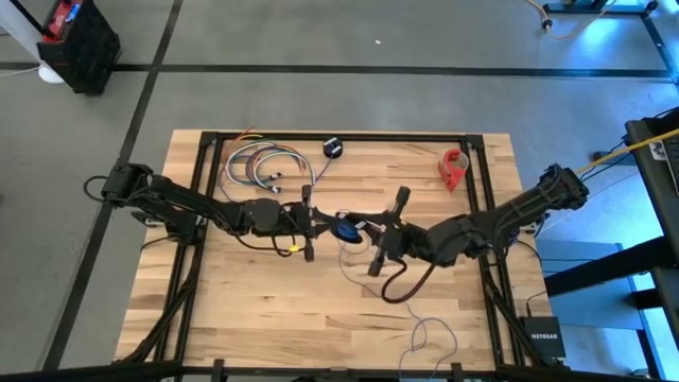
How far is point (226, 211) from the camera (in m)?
0.772
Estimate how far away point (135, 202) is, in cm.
68.7
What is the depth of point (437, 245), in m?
0.549
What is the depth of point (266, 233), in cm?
79.4
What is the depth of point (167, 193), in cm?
69.4
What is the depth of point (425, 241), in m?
0.618
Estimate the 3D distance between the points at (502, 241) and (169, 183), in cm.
82.6
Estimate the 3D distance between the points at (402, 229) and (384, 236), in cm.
8.1
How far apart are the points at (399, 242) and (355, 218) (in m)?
0.120
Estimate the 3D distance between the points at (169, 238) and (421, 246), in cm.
70.9
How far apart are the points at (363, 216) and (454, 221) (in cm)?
17.5
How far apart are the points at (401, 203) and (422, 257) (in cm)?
10.8
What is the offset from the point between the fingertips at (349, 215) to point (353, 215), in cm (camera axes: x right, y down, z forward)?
0.8, -0.1, -0.9
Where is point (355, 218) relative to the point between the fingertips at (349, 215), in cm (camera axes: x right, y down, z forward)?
1.2, 0.3, -1.1
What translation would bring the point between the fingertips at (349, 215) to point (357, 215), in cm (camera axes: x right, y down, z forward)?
1.4, -0.1, -1.1
